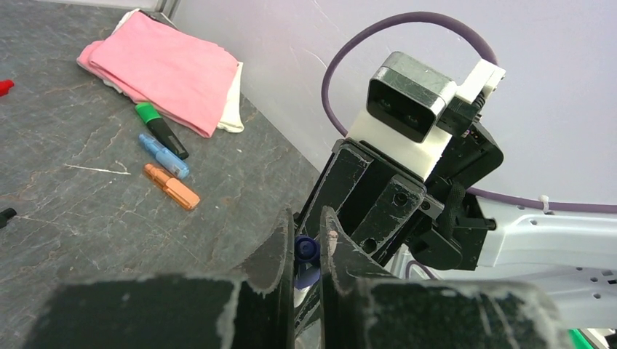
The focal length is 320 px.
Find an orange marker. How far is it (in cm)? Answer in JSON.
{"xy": [159, 176], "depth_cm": 42.0}
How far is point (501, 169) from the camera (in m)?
0.589
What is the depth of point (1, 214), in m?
0.290
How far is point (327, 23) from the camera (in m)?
0.617
